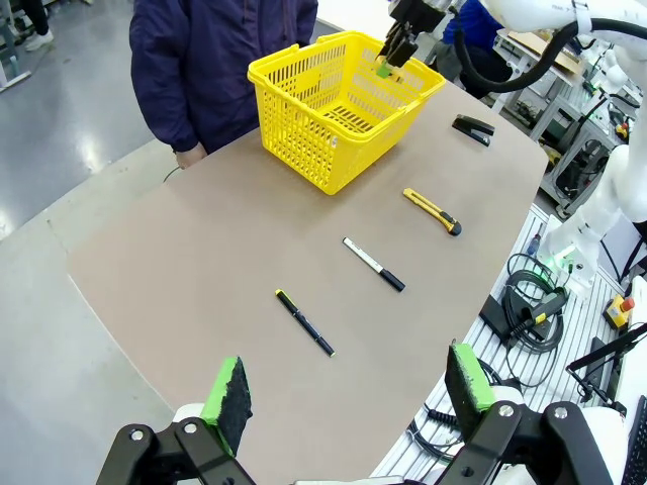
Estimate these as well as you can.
Input: How far does the spot at (571, 187) lie from the point of view of this shot? Roughly is fine. Tell me briefly.
Output: The spot at (571, 187) sits about 2.17 m away.
Input: How far back from the lens is the spot at (556, 175)? Roughly is fine. Tell me briefly.
Output: Around 2.17 m.
Input: Distance of the spot at (556, 175) relative to the spot at (84, 97)? Roughly is fine. Tell me briefly.
Output: Approximately 3.33 m.
Input: How far does the camera sit from the spot at (84, 97)? Roughly is fine. Tell me briefly.
Output: The camera is 2.01 m from the spot at (84, 97).
Input: Is the camera closer to the spot at (333, 45) than to the spot at (155, 203)? True or false?
Output: false
